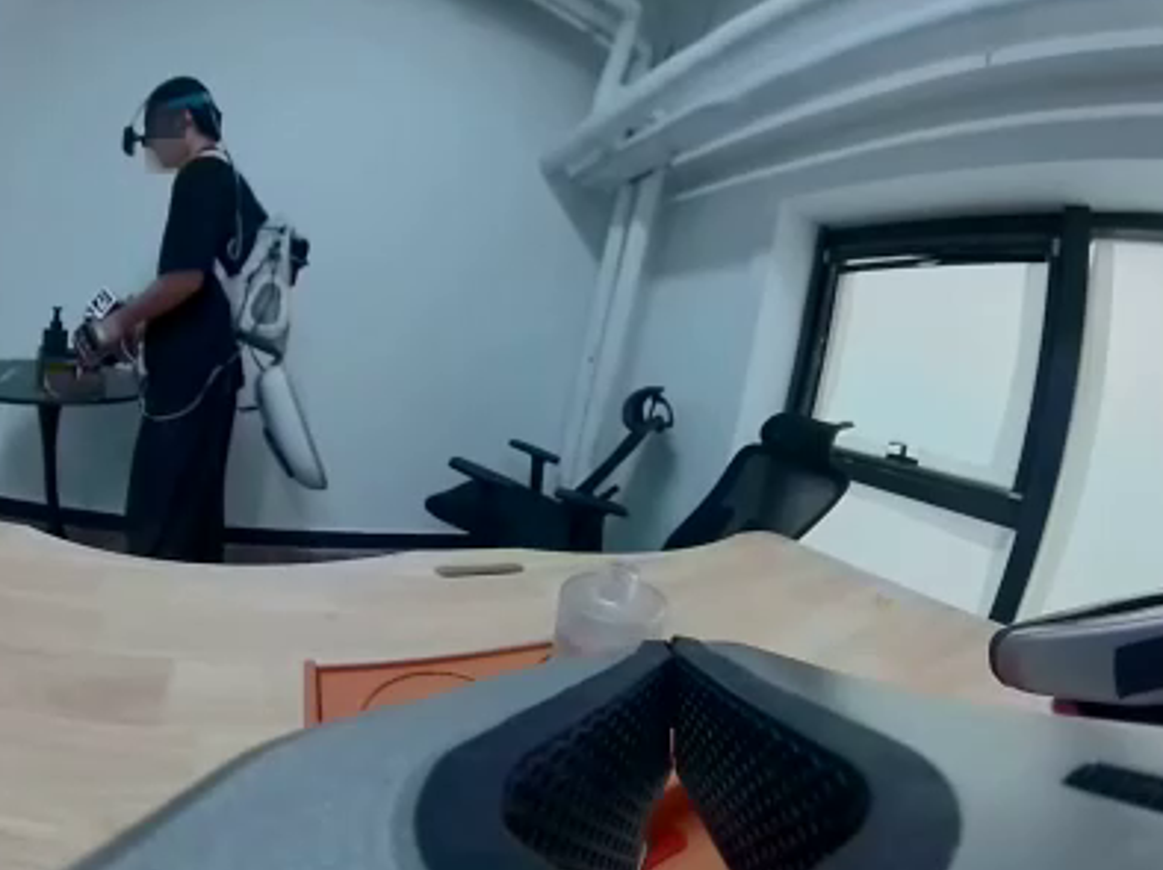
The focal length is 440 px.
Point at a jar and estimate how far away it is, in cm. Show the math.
Location: (612, 611)
Edge pixels: (556, 610), (665, 610)
Size in the image = 665 − 556 = 109 px
Physical size ≈ 6.3 cm
Depth = focal length × physical size / size in the image = 440 × 6.3 / 109 = 25.4 cm
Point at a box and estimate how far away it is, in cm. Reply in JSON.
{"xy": [405, 688], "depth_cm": 22.0}
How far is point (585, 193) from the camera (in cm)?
214.7
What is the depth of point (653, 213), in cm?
184.7
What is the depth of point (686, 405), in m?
1.749
